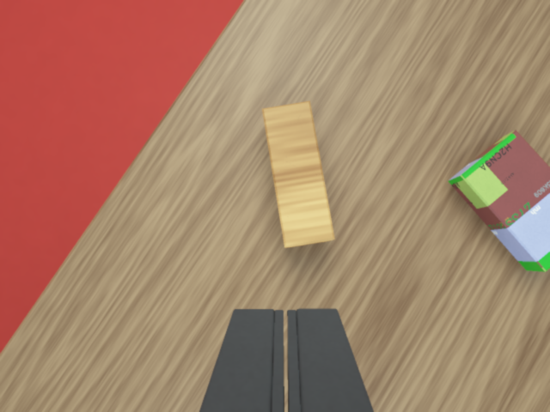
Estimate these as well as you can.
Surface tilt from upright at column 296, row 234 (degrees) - 90°
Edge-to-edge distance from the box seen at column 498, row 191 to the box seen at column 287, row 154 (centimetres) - 6.6 cm
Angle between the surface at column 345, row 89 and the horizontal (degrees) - 0°
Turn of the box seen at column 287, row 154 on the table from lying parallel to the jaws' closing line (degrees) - 81°
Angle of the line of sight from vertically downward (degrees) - 7°
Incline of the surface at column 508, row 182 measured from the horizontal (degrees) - 0°
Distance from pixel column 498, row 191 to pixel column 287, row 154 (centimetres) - 10.1 cm
